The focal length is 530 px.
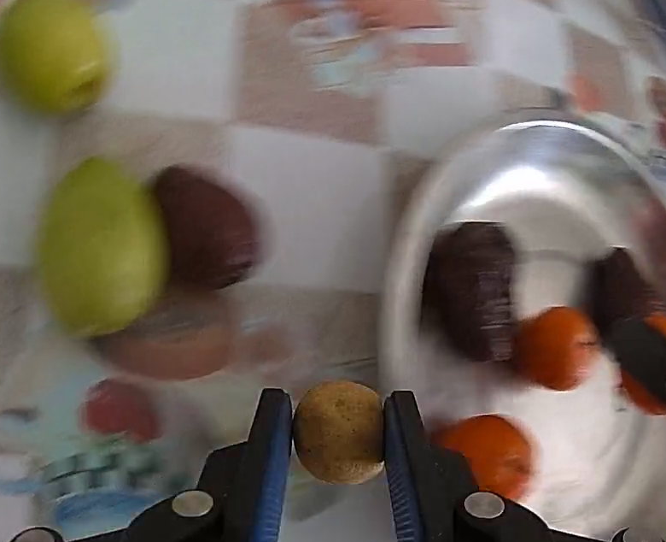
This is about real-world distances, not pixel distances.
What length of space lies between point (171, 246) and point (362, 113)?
0.104 meters

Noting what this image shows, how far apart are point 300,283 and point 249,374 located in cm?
3.7

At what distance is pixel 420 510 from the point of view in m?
0.076

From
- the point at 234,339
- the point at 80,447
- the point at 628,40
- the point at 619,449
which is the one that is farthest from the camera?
the point at 628,40

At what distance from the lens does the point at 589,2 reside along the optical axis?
30.4 centimetres

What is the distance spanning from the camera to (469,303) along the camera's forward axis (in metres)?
0.188

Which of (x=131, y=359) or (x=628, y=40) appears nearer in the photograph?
(x=131, y=359)

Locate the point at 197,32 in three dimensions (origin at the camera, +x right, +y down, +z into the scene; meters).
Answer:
(-0.054, -0.094, 0.188)

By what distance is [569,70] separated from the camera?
0.898 ft

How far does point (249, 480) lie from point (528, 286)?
18.4 cm

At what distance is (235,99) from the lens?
190 millimetres

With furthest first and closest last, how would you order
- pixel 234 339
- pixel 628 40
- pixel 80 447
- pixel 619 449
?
1. pixel 628 40
2. pixel 619 449
3. pixel 234 339
4. pixel 80 447

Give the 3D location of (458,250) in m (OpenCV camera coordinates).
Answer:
(0.045, -0.007, 0.187)

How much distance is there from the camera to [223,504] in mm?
76

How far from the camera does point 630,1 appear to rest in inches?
14.19

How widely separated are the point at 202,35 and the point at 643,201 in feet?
0.776

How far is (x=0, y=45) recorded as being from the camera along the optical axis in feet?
0.430

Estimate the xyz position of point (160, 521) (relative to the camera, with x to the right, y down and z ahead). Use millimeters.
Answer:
(-26, 37, 69)

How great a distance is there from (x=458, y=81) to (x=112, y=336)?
0.188 meters

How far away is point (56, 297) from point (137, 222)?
0.100ft

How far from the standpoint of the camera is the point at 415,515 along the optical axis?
76 mm

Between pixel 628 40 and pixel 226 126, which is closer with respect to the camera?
pixel 226 126
